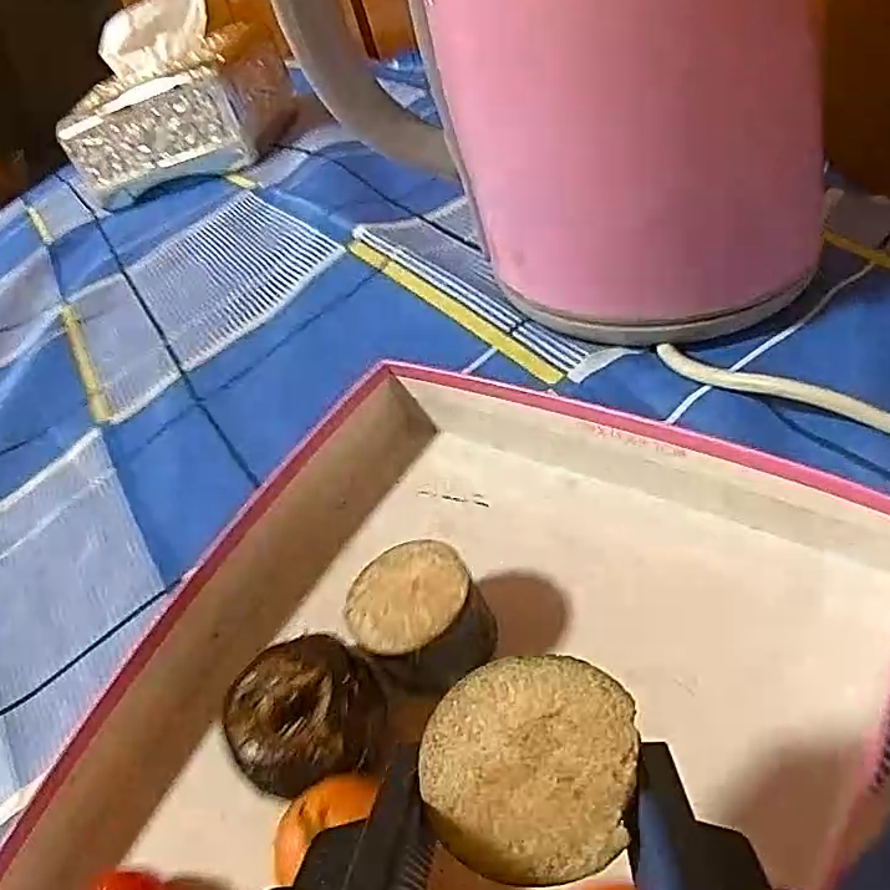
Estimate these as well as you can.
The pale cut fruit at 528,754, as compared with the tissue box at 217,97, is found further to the right in the image.
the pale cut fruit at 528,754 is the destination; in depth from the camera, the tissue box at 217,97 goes closer
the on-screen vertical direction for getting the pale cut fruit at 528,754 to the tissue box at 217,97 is up
